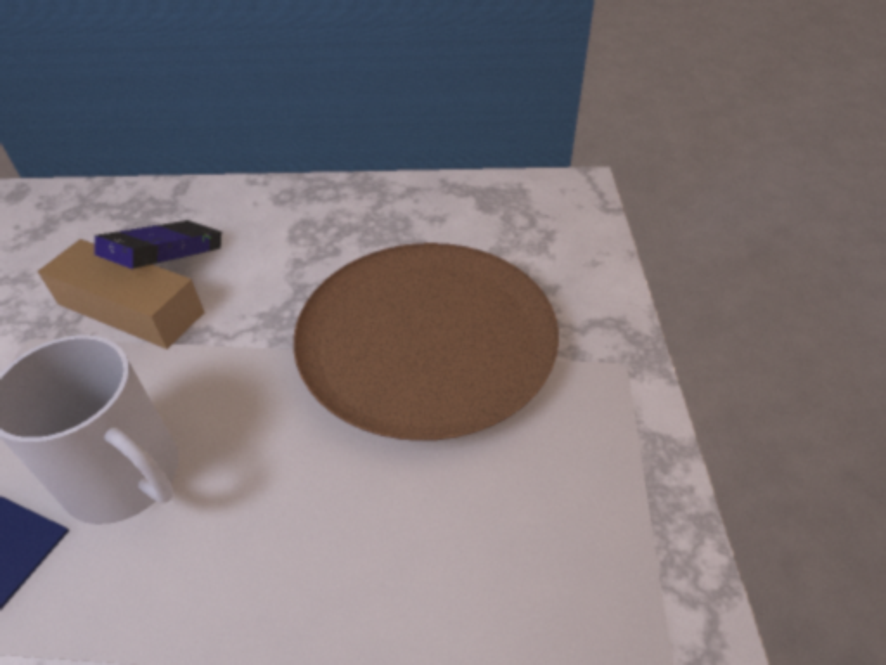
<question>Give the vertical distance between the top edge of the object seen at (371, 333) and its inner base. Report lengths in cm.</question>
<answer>1.3</answer>
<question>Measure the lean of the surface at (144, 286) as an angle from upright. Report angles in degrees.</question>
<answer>90</answer>
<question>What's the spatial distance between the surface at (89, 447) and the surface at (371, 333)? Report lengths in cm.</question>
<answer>23.9</answer>
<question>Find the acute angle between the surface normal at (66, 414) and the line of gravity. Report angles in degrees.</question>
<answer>90</answer>
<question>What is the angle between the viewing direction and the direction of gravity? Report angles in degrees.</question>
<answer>43</answer>
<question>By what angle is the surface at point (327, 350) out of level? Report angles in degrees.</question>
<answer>1</answer>
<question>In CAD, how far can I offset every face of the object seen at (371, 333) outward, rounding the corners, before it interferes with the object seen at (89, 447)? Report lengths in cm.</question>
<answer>10.4</answer>
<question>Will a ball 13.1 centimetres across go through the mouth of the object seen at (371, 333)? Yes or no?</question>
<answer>Yes</answer>
